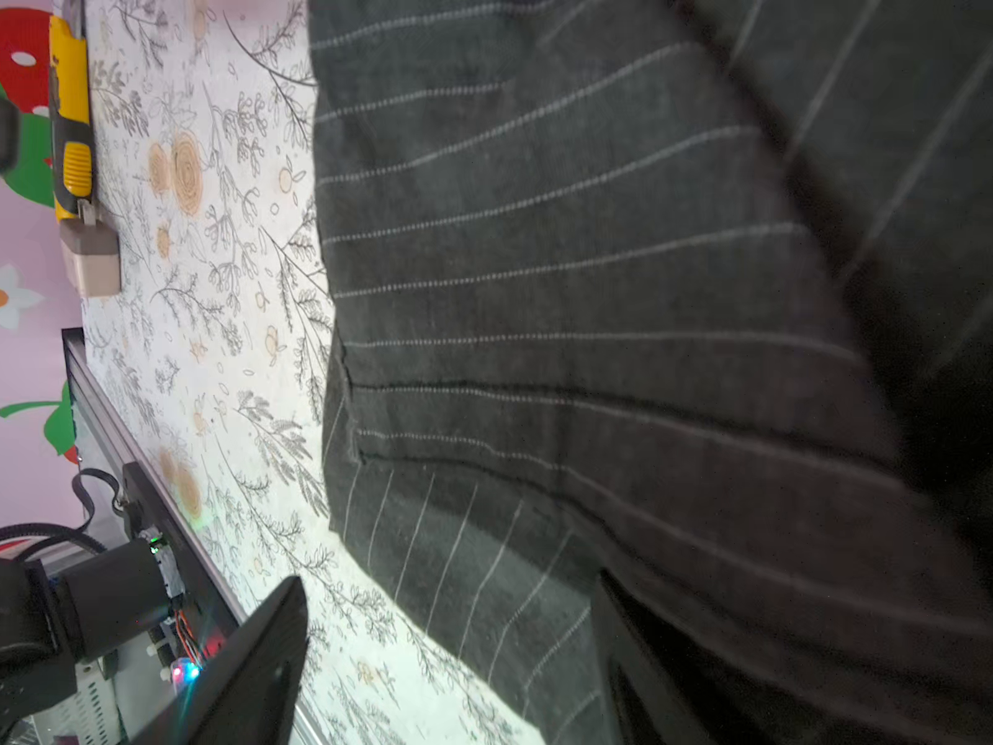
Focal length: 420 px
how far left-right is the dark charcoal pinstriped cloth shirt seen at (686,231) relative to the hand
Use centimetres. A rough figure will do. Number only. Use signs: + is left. -4
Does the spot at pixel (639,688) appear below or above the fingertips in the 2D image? below
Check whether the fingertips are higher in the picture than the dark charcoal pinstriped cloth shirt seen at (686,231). no
